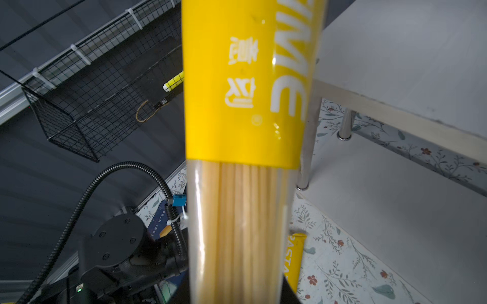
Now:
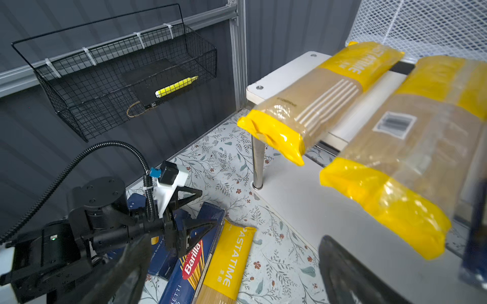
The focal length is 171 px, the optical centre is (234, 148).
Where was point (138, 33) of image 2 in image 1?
[131, 10]
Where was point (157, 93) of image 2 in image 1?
[165, 86]
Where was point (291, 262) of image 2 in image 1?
[357, 277]
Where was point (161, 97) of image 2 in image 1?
[172, 90]
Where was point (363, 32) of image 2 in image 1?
out of view
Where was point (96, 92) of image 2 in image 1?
[100, 97]
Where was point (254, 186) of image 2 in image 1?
[298, 187]
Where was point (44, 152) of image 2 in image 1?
[67, 169]
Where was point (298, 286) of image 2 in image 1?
out of view
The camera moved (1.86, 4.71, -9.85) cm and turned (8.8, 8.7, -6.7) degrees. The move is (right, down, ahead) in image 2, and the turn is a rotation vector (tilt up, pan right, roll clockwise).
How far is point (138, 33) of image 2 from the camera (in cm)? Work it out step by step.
Same point in image 1: (131, 10)
Lens distortion: small, but non-square pixels can throw off triangulation
Depth ≈ 44.0 cm
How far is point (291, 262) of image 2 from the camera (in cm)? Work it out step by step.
Same point in image 1: (357, 277)
Lens distortion: small, but non-square pixels can throw off triangulation
Depth ≈ 41.6 cm
